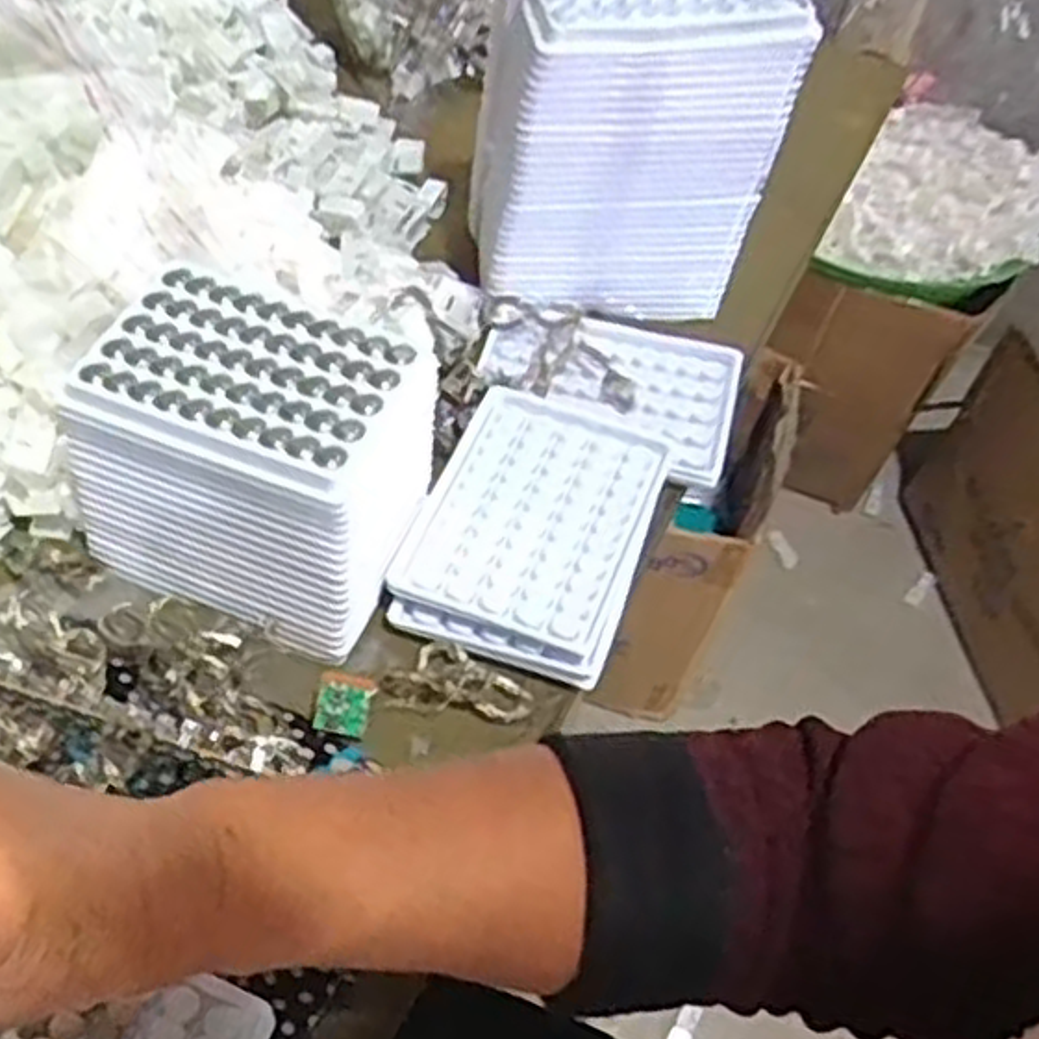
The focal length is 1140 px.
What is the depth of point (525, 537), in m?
0.52
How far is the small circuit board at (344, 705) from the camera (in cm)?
47.7
